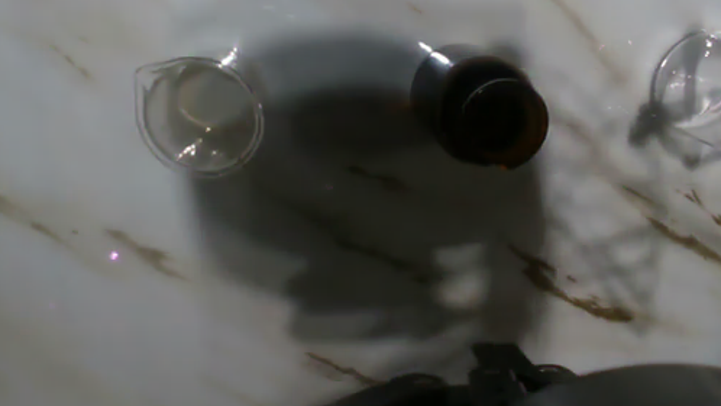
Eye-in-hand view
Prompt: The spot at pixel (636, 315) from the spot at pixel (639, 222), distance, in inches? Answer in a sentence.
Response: A string stretched from the spot at pixel (636, 315) to the spot at pixel (639, 222) would measure 2.8 in.

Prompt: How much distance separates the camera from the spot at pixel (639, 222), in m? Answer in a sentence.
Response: The spot at pixel (639, 222) has a depth from the camera of 0.435 m.

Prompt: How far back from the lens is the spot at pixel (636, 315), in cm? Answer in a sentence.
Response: In this image, the depth of the spot at pixel (636, 315) is roughly 45.8 cm.

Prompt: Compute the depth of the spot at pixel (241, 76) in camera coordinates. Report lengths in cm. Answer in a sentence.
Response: Relative to the camera, the spot at pixel (241, 76) sits at a depth of 38.5 cm.

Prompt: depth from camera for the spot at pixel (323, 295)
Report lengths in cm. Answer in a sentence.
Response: Looking through the camera, the spot at pixel (323, 295) is about 43.4 cm away.

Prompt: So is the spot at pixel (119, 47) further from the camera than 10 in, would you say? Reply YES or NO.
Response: YES.

